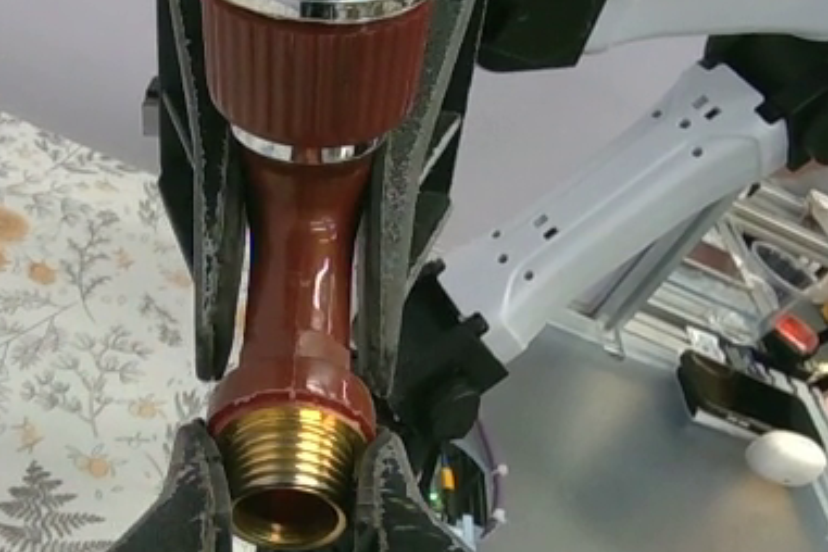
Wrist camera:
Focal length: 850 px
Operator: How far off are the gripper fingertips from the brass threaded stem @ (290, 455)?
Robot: 2.3 centimeters.
